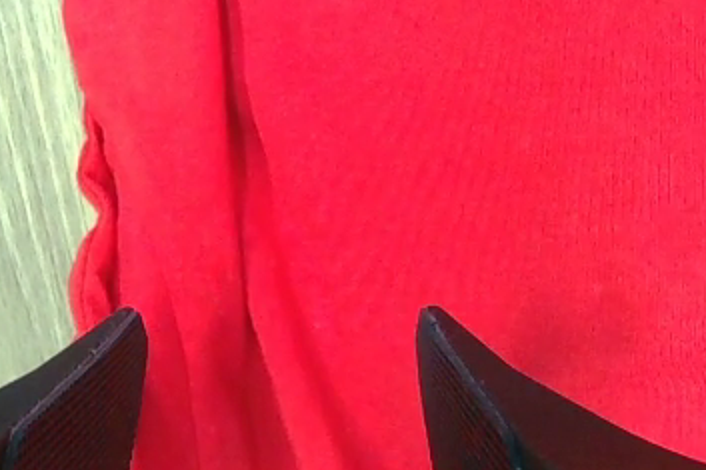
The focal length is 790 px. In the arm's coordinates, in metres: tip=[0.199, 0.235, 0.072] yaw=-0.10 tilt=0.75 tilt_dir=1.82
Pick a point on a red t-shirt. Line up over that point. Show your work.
Red t-shirt: pixel (545, 39)
Spot straight below the gripper: (351, 263)
Offset right in the image: about 0.046 m
Offset up in the image: about 0.055 m
Image right, in the arm's axes = (cos(yaw), sin(yaw)) = (cos(-0.10), sin(-0.10)) = (0.995, -0.100)
Image up, in the arm's axes = (-sin(yaw), cos(yaw)) = (0.100, 0.995)
Move = offset right * image right + offset up * image up = 0.046 * (0.995, -0.100) + 0.055 * (0.100, 0.995) = (0.051, 0.050) m
Goal = tip + move = (0.199, 0.235) + (0.051, 0.050) = (0.250, 0.285) m
Length of the move = sqrt(0.051^2 + 0.050^2) = 0.071 m
Lined up already (within 0.02 m)? 0.071 >= 0.02, so no
